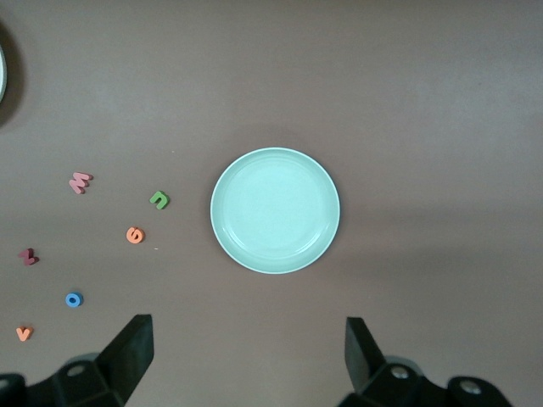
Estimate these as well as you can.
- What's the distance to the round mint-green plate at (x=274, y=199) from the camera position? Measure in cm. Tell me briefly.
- 52.1 centimetres from the camera.
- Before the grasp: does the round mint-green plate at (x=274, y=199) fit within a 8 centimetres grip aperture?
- nope
